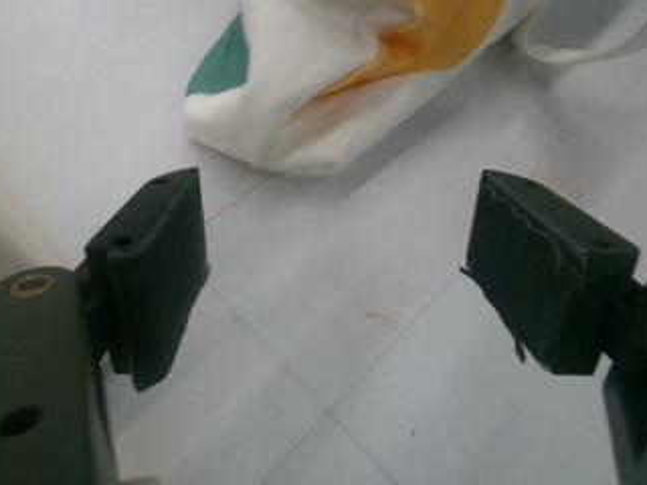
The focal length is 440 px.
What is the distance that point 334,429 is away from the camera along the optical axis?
14.9 cm

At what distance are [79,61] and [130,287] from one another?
217 millimetres

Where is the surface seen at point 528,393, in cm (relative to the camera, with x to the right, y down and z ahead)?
(7.5, 5.5, 16.2)

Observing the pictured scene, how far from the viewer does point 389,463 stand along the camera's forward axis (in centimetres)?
14.5

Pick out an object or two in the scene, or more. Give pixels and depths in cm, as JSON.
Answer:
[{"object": "tote bag", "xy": [336, 83], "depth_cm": 17.5}]

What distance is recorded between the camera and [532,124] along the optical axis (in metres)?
0.233

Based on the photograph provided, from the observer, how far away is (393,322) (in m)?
0.171

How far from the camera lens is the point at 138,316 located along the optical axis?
79 mm

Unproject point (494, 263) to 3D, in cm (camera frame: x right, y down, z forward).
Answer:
(4.0, 0.5, 10.4)

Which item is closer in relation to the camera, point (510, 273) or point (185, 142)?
point (510, 273)

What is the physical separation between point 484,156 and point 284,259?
0.375 ft

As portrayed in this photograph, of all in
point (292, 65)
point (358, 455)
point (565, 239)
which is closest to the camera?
point (565, 239)

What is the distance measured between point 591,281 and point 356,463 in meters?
0.100

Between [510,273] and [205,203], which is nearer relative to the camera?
[510,273]

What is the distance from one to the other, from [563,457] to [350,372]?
0.252 feet

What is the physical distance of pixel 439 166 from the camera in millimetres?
214

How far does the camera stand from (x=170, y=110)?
0.222 metres

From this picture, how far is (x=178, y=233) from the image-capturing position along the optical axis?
0.095m
